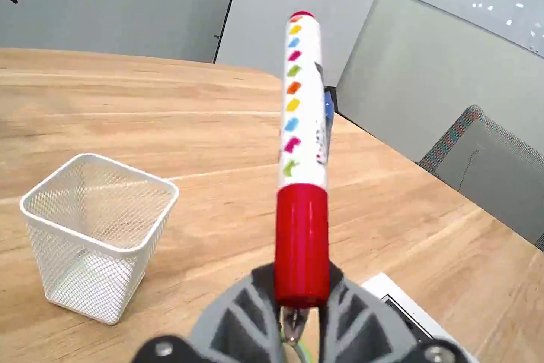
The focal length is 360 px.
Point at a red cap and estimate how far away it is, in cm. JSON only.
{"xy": [302, 269], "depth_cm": 9.9}
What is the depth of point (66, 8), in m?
1.713
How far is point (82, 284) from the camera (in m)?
0.267
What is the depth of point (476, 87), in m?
2.345
